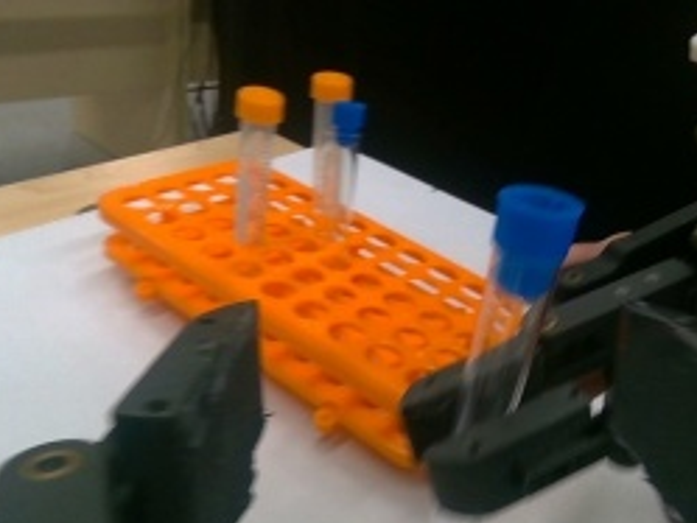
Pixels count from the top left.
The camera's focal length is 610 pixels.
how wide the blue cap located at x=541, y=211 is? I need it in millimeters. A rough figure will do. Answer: 14 mm
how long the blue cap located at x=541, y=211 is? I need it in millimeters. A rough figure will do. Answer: 22 mm
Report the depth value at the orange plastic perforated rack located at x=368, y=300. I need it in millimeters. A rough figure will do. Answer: 311 mm
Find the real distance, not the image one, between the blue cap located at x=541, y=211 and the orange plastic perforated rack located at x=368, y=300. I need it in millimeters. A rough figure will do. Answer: 200 mm
